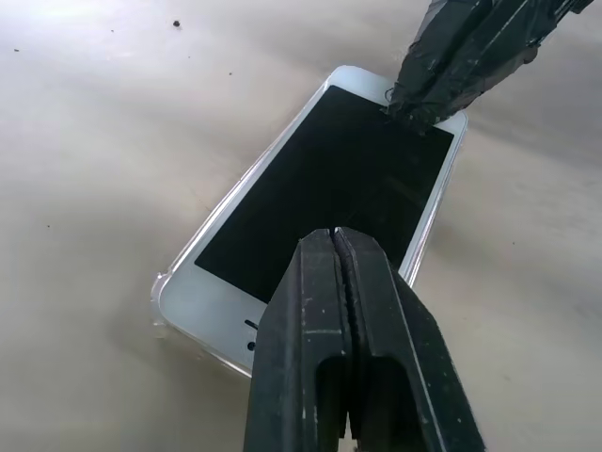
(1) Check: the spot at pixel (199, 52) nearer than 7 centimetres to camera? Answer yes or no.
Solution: No
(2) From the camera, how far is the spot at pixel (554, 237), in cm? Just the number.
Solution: 13.3
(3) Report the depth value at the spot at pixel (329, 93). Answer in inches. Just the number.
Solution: 5.9
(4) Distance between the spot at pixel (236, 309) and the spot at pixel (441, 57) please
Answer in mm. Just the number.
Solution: 94
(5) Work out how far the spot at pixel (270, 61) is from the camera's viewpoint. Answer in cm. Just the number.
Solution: 17.2
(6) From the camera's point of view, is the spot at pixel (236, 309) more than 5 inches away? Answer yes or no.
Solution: No
